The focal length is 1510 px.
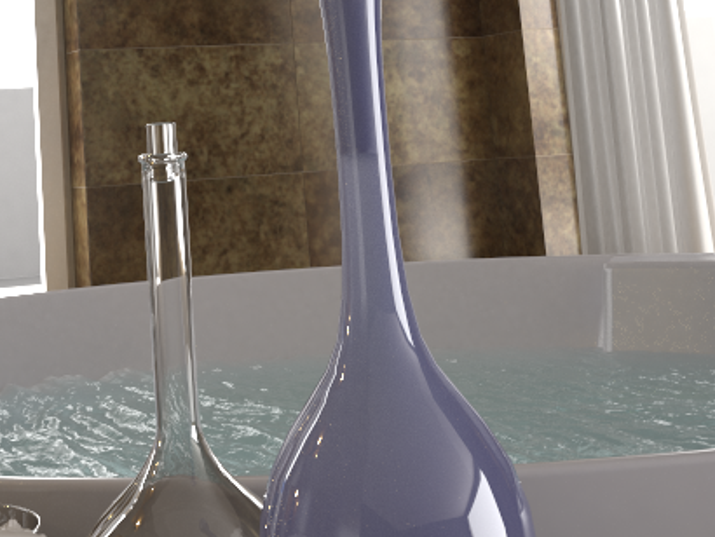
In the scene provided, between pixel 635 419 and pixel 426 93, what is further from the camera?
pixel 426 93

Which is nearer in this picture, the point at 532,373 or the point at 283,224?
the point at 532,373

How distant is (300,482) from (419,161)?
12.2 ft

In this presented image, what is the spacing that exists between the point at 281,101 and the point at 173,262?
339 cm

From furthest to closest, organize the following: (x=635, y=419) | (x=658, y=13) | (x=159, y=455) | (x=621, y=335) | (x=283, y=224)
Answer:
(x=283, y=224), (x=658, y=13), (x=621, y=335), (x=635, y=419), (x=159, y=455)

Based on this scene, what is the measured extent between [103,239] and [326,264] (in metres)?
0.66

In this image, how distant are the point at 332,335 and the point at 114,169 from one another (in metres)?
1.52

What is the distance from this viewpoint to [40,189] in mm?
4027

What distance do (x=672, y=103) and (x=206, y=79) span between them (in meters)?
1.22

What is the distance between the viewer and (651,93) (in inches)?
152

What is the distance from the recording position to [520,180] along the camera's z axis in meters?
4.48

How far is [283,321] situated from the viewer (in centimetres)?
266

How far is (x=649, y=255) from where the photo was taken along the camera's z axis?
2.59m

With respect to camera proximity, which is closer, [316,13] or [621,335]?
[621,335]

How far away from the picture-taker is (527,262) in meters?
2.67

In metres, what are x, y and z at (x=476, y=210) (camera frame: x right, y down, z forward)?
(0.34, -0.17, 4.55)

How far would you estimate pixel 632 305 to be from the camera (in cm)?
249

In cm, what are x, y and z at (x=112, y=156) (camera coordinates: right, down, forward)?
(-64, -28, 400)

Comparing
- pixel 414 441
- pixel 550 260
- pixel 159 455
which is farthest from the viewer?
pixel 550 260

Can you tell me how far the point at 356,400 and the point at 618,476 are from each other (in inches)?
11.1

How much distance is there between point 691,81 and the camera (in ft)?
12.3

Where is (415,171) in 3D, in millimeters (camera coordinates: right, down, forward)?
(169, -275, 4449)

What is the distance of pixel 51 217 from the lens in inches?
159
